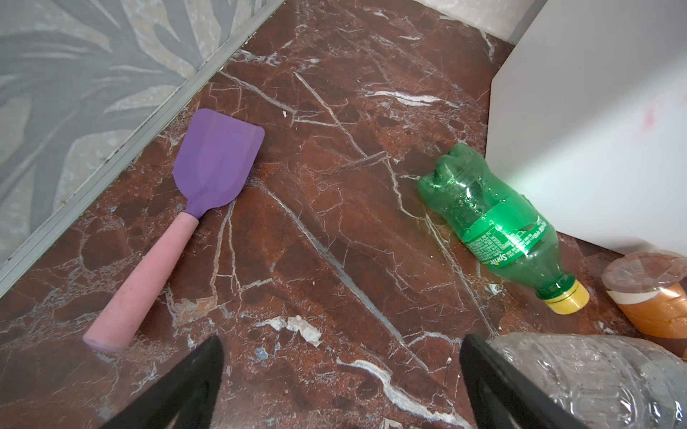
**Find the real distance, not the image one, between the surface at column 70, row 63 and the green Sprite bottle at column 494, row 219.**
about 16.0 in

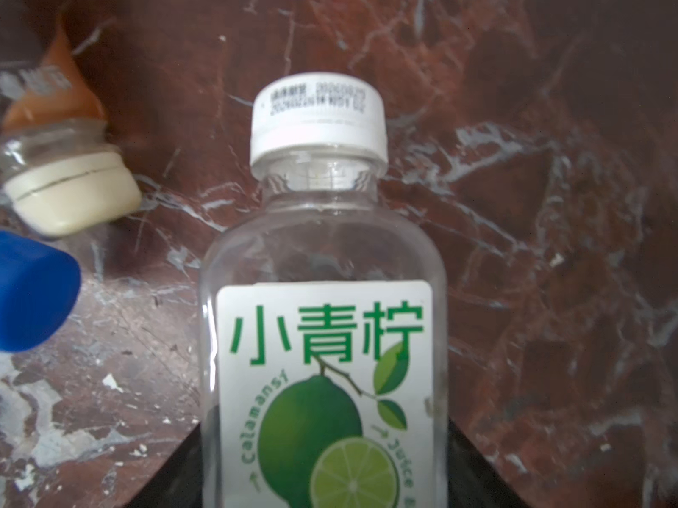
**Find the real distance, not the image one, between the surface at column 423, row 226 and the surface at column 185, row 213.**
about 3.9 in

